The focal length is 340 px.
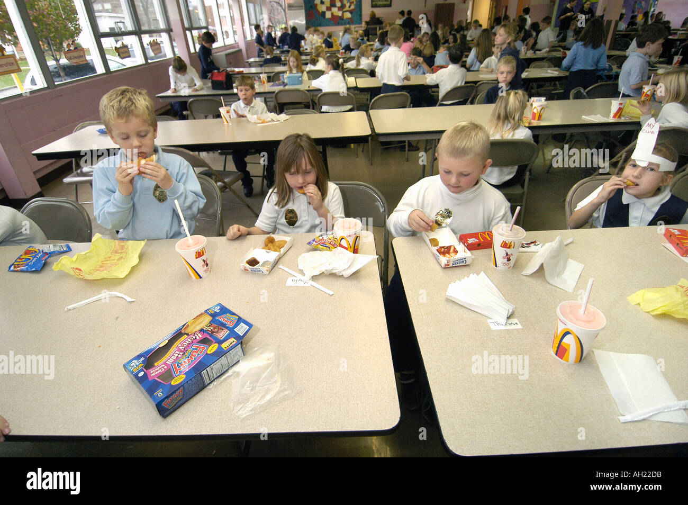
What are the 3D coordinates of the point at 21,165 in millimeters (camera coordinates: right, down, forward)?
(-3528, -952, 3760)

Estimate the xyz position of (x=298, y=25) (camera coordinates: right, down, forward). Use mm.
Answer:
(-1909, -9592, 14508)

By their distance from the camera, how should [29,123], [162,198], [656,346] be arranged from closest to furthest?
[656,346] < [162,198] < [29,123]

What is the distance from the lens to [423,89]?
15.5ft

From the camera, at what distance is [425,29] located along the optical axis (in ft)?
33.8

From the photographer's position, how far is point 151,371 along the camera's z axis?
83 centimetres

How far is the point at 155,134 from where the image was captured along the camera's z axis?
158cm

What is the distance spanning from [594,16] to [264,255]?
1100 centimetres

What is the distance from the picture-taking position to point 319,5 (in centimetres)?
1439

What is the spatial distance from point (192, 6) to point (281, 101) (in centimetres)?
726

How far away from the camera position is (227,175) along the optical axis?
2.96 meters

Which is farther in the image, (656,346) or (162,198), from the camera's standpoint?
(162,198)

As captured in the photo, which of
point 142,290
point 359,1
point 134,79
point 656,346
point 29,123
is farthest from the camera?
point 359,1

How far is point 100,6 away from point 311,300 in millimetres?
7355

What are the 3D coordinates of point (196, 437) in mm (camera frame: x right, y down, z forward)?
(-320, 402, 748)

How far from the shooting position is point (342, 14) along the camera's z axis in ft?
47.6

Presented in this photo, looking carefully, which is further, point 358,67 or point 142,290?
point 358,67

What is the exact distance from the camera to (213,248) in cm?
143

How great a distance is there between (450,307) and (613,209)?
1.19m

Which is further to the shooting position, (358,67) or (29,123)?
(358,67)

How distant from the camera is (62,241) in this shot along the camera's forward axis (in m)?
1.74

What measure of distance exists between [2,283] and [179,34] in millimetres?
8364

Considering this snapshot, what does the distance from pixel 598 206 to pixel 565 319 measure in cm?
96
